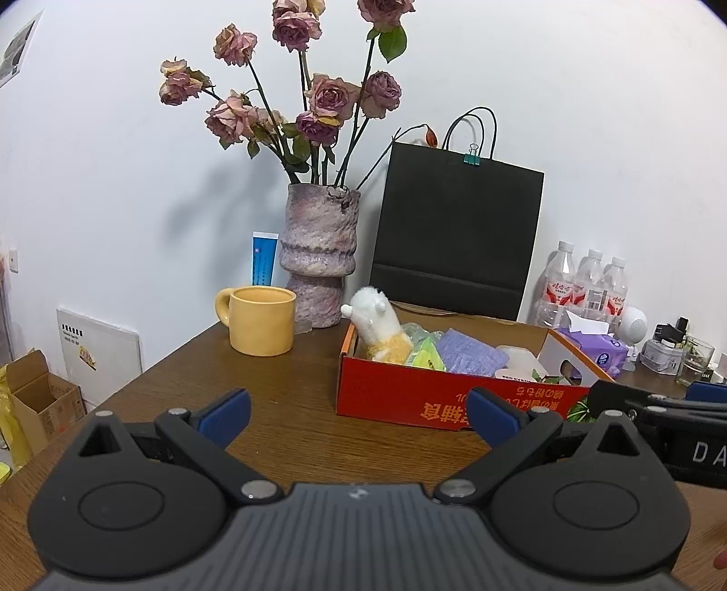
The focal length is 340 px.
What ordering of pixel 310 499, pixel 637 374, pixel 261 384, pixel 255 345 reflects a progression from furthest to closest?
pixel 637 374 > pixel 255 345 > pixel 261 384 > pixel 310 499

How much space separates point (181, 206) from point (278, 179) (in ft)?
0.808

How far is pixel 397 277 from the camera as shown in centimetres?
53.8

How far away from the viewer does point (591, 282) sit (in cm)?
57.2

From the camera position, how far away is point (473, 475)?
0.063m

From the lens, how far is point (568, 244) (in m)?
0.562

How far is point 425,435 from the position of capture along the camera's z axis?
32.7 centimetres

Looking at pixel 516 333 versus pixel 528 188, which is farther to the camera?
pixel 516 333

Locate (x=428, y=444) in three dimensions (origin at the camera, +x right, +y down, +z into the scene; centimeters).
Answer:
(6.7, 13.6, 31.2)

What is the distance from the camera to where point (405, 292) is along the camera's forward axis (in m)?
0.541

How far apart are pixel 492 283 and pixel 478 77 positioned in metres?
0.422

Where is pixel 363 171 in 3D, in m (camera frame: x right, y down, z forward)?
(0.006, -0.259, 0.615)

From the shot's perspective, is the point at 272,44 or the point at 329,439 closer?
the point at 329,439

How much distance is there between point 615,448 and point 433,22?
0.773 metres

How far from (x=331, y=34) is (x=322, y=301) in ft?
1.843

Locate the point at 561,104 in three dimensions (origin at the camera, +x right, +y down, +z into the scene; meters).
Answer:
(0.421, -0.422, 0.521)

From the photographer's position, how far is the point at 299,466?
0.261m

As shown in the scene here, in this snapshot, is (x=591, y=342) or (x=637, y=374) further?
(x=637, y=374)

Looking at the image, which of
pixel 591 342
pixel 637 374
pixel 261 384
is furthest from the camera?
pixel 637 374

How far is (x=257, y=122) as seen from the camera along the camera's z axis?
42.7 centimetres

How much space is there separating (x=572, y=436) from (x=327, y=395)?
32.6cm

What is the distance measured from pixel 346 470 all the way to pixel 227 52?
564 mm

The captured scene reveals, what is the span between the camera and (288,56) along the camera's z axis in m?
0.563
